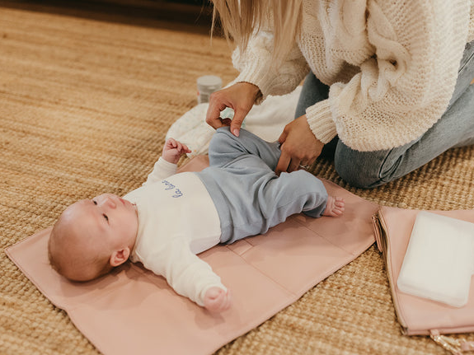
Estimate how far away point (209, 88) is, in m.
1.49
